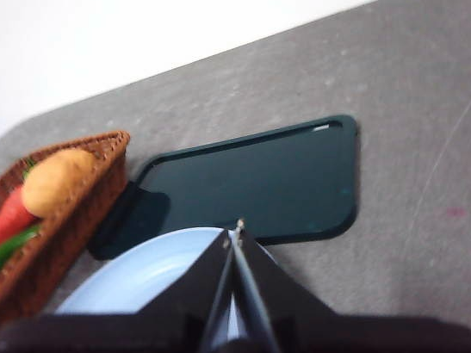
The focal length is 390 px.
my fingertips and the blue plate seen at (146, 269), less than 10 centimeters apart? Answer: No.
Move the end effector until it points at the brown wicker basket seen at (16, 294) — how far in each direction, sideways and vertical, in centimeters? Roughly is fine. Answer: 18 centimeters left and 14 centimeters down, roughly.
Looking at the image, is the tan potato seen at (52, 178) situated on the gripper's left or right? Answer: Going by the photo, left.
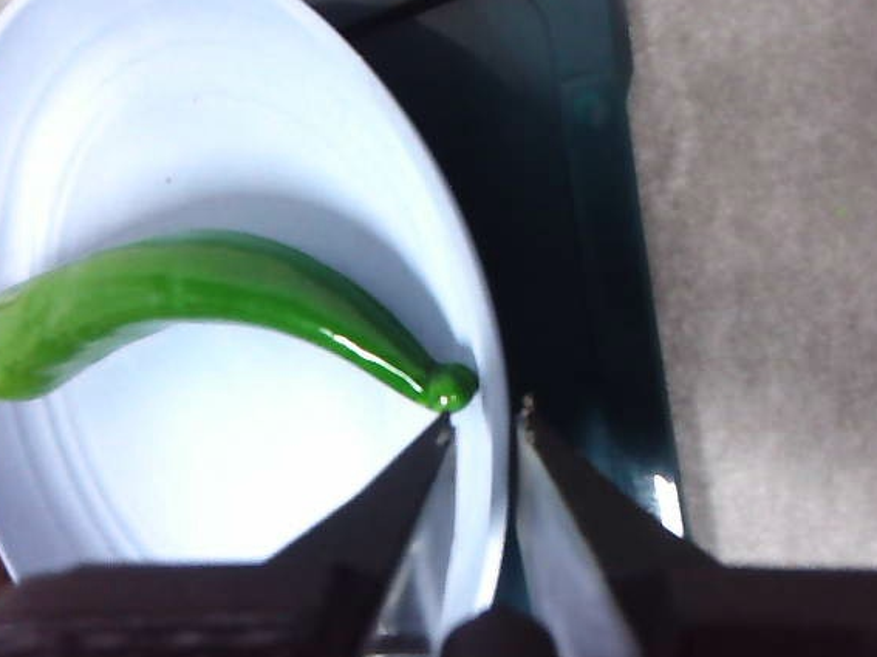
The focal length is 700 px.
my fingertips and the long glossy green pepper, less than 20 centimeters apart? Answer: Yes.
